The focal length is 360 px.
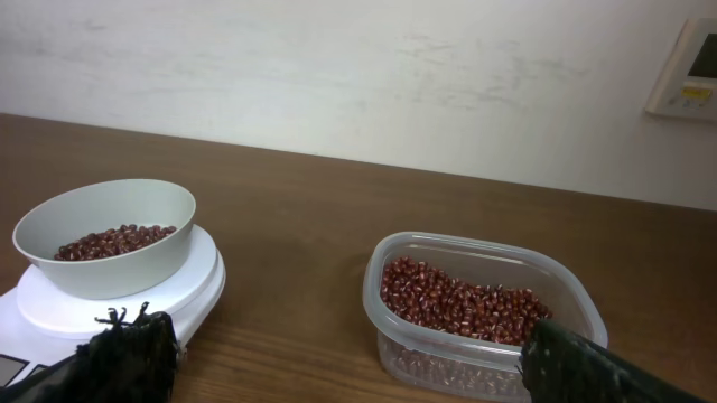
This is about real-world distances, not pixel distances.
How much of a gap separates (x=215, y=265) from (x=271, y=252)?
81 millimetres

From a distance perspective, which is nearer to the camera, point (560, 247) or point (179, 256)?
point (179, 256)

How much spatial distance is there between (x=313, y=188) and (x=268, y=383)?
0.309m

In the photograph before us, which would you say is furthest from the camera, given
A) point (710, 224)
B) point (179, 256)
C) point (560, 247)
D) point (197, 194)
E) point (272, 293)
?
point (710, 224)

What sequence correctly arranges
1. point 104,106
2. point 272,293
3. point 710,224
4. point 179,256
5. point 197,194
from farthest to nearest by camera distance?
point 104,106, point 710,224, point 197,194, point 272,293, point 179,256

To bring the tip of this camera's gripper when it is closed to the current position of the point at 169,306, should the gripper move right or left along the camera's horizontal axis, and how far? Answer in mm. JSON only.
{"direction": "left", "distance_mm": 139}

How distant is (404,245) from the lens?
12.07 inches

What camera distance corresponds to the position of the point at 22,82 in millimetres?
657

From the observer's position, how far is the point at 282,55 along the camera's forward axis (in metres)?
0.570

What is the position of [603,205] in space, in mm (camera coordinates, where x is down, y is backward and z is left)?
(7, -565, -388)

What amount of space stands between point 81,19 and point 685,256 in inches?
37.49

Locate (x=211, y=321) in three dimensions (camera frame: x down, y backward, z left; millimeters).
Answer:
(102, -306, 122)

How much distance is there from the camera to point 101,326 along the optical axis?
252 mm

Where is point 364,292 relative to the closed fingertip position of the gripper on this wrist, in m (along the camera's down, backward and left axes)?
(0.029, -0.157, -0.007)

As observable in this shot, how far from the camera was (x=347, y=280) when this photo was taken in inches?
14.43

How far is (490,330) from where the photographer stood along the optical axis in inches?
10.53

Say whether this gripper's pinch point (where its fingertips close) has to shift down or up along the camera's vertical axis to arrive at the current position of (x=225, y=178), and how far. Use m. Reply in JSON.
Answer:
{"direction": "up", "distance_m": 0.068}

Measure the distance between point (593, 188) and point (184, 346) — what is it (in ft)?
2.049

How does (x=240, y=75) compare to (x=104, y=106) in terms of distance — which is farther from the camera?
(x=104, y=106)

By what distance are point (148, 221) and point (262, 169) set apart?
0.819 feet

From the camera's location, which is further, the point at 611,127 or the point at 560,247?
the point at 611,127

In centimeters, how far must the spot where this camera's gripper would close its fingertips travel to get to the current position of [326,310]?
24.5

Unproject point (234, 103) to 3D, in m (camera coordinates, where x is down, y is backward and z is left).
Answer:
(-0.166, -0.618, 0.206)

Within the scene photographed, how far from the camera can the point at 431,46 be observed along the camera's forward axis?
53.2 centimetres

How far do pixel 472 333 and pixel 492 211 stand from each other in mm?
295

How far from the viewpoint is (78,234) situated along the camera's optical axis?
1.008 ft

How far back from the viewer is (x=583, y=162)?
577mm
